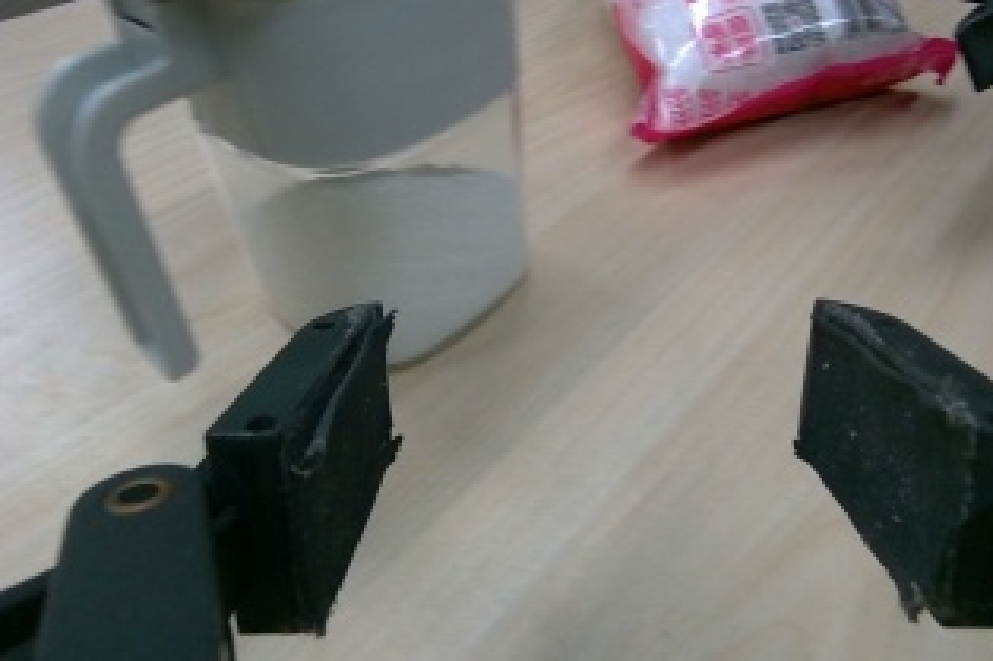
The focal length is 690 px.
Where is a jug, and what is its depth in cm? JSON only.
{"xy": [349, 109], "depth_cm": 13.9}
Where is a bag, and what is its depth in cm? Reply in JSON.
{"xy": [760, 20], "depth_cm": 26.2}
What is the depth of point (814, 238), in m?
0.23
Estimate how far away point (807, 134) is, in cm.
28.5
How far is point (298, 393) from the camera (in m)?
0.08
